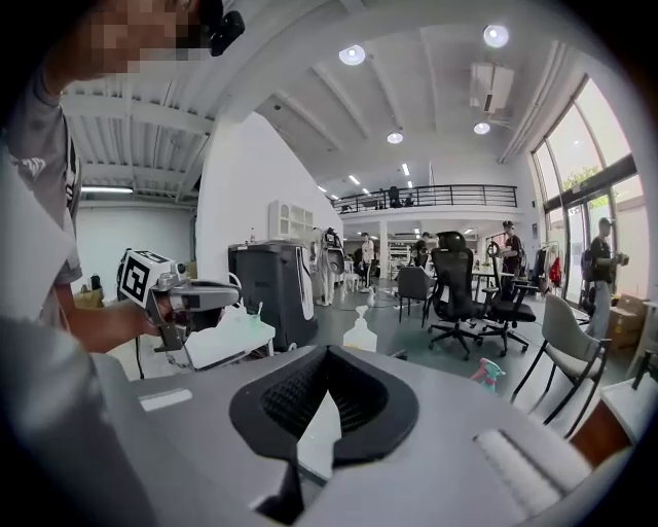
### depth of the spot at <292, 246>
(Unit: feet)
Approximately 4.6 ft.

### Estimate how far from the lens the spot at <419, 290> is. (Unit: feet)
Approximately 5.8 ft.

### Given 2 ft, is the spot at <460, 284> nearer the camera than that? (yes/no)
No.

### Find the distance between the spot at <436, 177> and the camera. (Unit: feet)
Approximately 16.3 ft.

